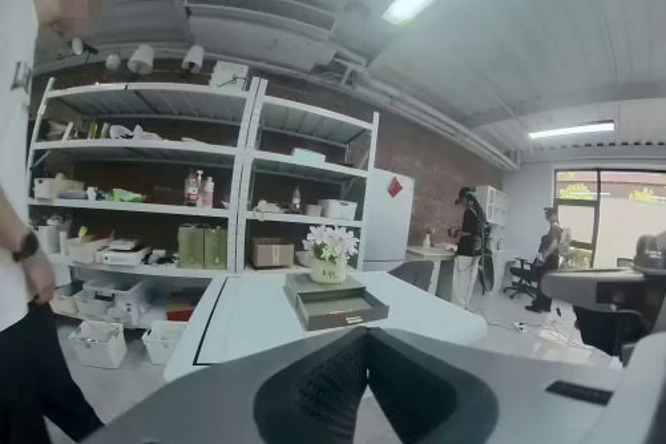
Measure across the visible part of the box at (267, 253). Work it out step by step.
Physical span ≈ 28.8 cm
Endpoints: (253, 253), (293, 253)
Span in pixels = 293 - 253 = 40 px
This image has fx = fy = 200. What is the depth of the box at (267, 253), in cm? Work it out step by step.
Distance from the camera = focal length × physical span / span in pixels = 200 × 28.8 / 40 = 144.0 cm
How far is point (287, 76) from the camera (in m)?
1.80
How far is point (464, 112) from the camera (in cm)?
269.7
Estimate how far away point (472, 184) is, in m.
3.37
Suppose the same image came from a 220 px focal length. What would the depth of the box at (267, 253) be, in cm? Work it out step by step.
Distance from the camera = focal length × physical span / span in pixels = 220 × 28.8 / 40 = 158.4 cm
